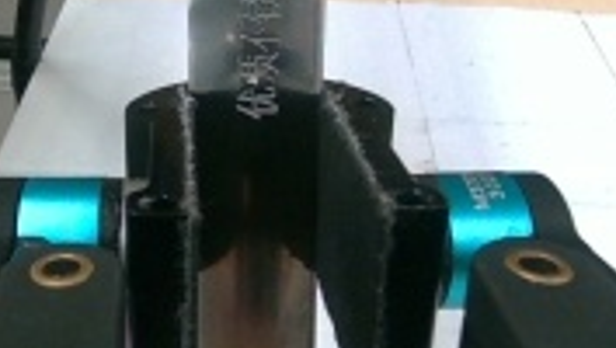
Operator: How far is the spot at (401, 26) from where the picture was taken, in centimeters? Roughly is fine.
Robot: 57 cm.
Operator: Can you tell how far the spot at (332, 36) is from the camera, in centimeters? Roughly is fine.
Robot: 55 cm.
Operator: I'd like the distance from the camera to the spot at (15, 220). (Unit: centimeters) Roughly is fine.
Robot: 8 cm.
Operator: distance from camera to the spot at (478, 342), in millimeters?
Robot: 74 mm.
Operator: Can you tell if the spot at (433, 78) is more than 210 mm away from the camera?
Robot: Yes.
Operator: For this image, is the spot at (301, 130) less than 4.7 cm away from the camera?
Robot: No.
